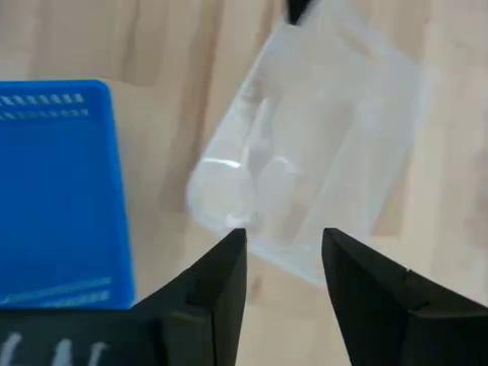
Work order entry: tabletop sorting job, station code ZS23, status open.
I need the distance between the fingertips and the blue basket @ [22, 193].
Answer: Around 23.1 cm
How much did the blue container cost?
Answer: Can't tell from the photo.
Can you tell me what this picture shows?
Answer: A blurry view from above of black gripper fingers near a translucent plastic item and a blue container on a light wooden surface.
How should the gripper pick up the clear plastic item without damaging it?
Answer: Pinch it gently by an edge, since thin plastic could bend or crumple if squeezed hard.
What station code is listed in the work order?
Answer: ZS23
